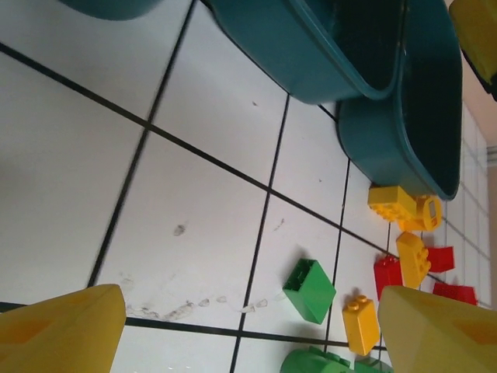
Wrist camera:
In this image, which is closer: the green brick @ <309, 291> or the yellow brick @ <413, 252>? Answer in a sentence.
Between the green brick @ <309, 291> and the yellow brick @ <413, 252>, the one more in the foreground is the green brick.
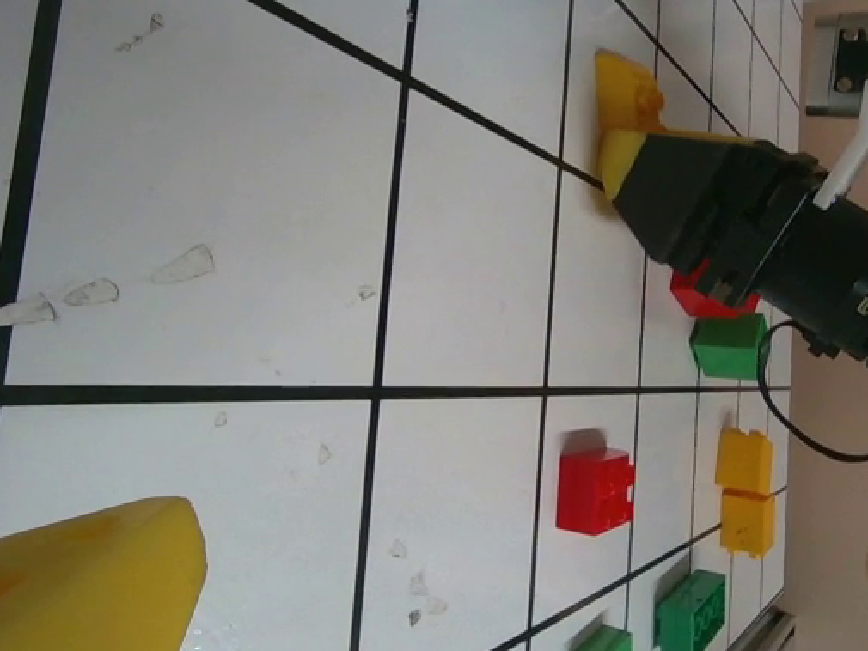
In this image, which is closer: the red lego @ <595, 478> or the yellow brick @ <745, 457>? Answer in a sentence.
Between the red lego @ <595, 478> and the yellow brick @ <745, 457>, the one more in the foreground is the red lego.
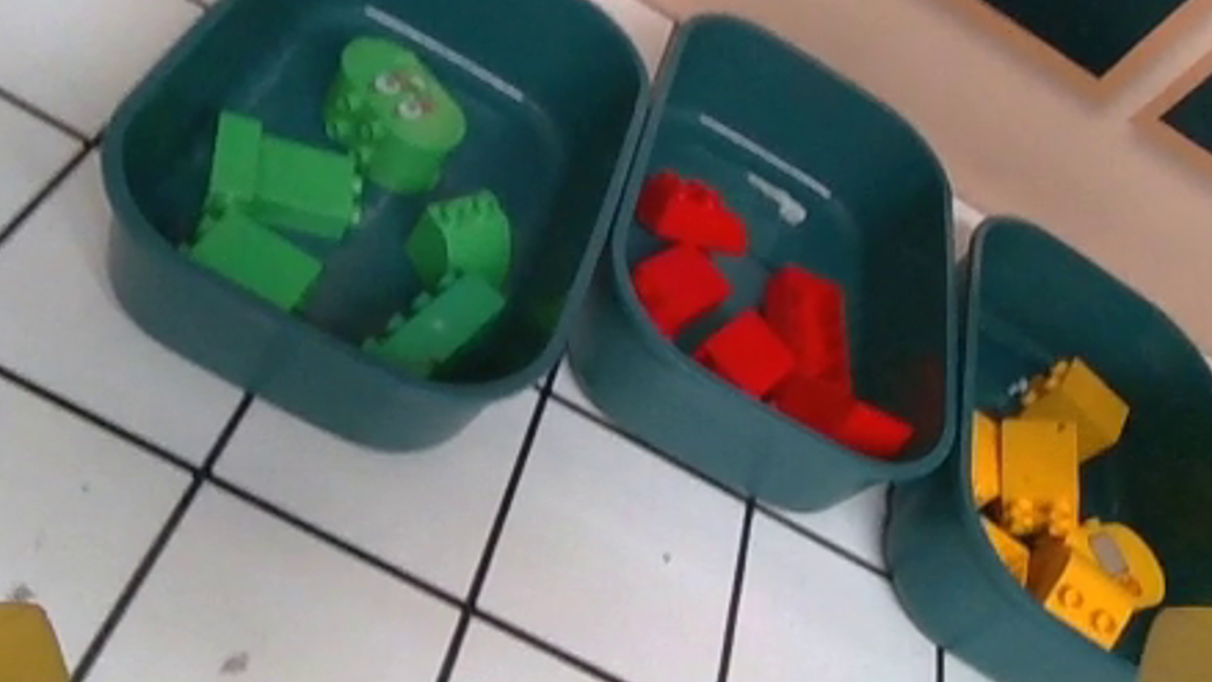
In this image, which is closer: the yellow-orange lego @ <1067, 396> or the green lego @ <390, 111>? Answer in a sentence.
Between the yellow-orange lego @ <1067, 396> and the green lego @ <390, 111>, the one more in the foreground is the green lego.
